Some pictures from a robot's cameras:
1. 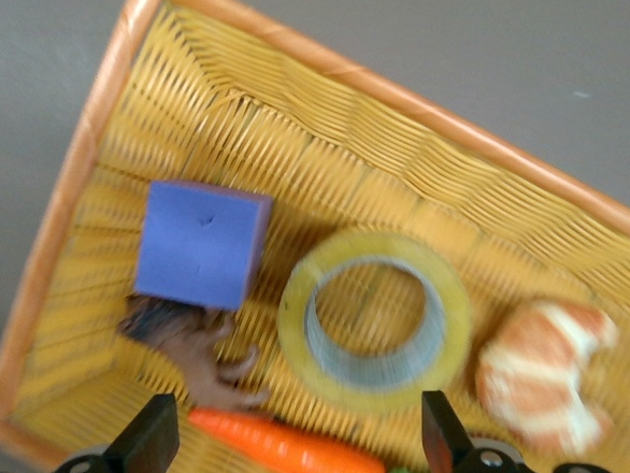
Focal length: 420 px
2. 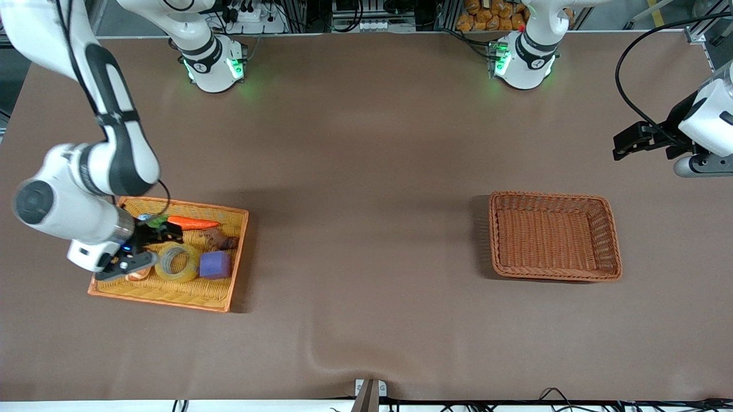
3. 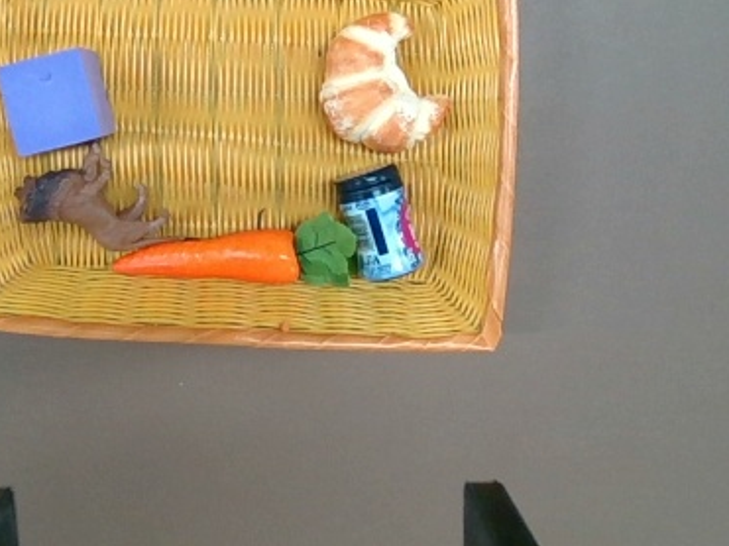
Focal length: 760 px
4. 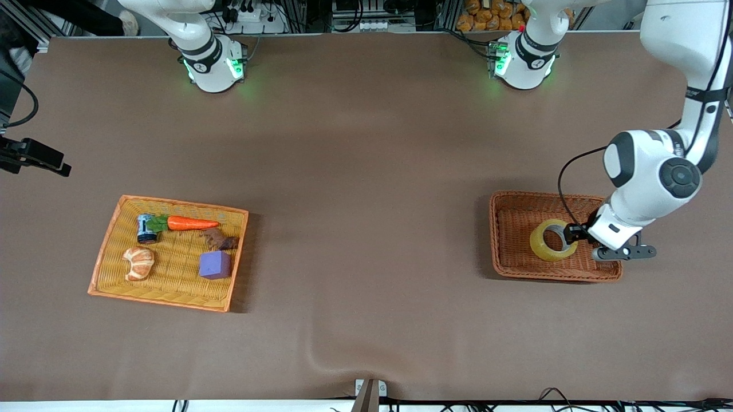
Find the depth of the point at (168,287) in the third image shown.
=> ~562 millimetres
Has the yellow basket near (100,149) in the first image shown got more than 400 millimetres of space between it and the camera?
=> no
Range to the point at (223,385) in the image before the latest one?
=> ~607 millimetres
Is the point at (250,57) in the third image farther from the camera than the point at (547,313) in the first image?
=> yes
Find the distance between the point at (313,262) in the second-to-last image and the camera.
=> ~552 millimetres
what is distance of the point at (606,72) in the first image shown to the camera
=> ~261 millimetres
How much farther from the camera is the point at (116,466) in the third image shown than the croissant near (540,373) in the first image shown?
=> 375 millimetres
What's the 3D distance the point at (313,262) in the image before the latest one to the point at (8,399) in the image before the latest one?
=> ~275 millimetres
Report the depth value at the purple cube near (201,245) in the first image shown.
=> ~226 millimetres
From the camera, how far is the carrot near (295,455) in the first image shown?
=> ~276 millimetres
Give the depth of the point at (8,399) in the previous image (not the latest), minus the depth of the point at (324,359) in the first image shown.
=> 340 millimetres
